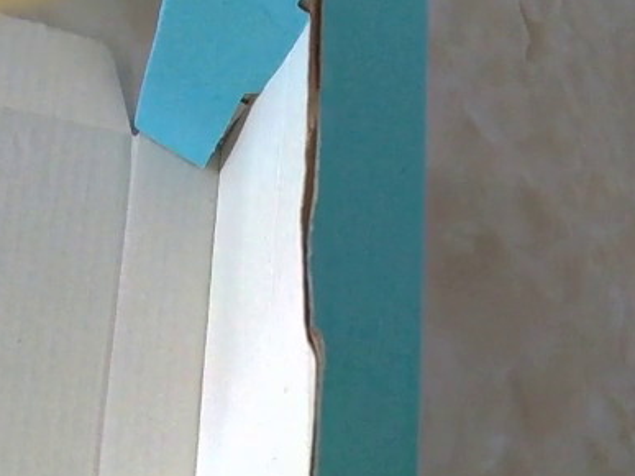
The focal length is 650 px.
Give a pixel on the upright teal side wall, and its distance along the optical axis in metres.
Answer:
(366,178), 0.069 metres

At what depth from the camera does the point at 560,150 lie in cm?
28.5

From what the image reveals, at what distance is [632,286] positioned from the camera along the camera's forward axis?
0.286 meters

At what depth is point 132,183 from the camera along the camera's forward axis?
0.202m

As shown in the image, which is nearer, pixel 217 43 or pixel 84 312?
pixel 217 43

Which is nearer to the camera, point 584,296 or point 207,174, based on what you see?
point 207,174

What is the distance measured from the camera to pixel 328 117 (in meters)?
0.068

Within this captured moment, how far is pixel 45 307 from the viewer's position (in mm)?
182

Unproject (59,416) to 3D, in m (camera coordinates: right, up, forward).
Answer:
(-0.070, -0.049, 0.178)

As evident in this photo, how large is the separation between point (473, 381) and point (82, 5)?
0.607 ft

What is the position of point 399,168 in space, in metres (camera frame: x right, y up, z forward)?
(0.009, 0.007, 0.070)

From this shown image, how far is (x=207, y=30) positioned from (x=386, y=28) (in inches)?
3.76

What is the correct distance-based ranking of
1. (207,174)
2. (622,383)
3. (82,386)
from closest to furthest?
(82,386), (207,174), (622,383)

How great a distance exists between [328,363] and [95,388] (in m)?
0.137

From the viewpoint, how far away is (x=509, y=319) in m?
0.253

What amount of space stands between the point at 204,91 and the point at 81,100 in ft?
0.153

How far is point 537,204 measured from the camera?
272 millimetres

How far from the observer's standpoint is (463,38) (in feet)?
0.902
